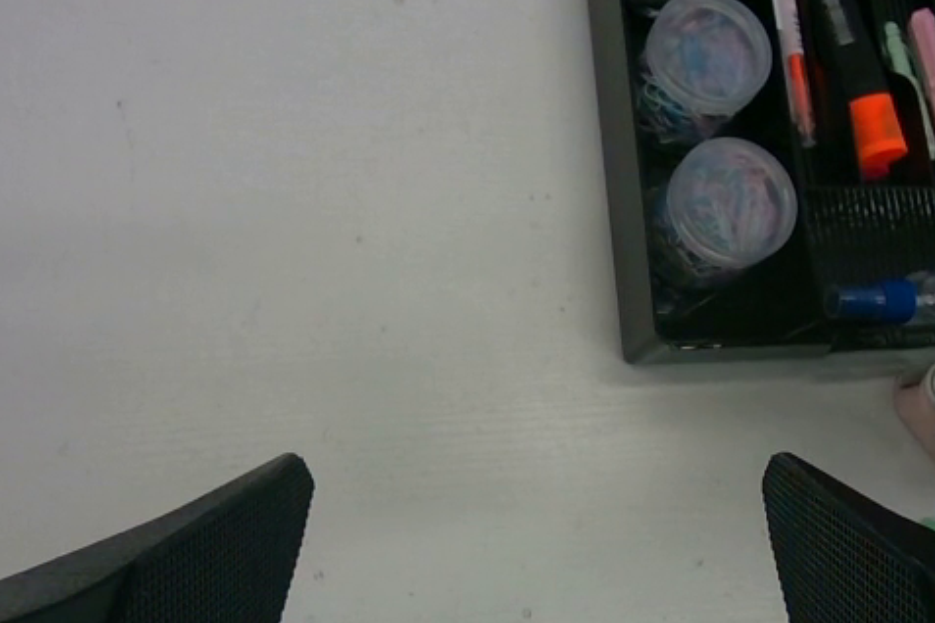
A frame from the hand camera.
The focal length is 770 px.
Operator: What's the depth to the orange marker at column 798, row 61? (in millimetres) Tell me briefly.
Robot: The orange marker at column 798, row 61 sits about 418 mm away.
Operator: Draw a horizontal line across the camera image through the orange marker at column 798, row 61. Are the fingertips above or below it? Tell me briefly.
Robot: The fingertips appear below the orange marker at column 798, row 61 in the camera image.
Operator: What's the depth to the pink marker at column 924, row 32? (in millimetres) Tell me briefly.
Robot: The pink marker at column 924, row 32 sits about 423 mm away.
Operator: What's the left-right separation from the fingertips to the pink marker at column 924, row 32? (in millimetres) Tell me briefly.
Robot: I'd say 209 mm to the right.
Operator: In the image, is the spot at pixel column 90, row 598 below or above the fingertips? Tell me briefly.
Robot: In the image, the spot at pixel column 90, row 598 is below the fingertips.
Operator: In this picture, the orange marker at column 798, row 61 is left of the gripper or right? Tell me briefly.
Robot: Going by the photo, right.
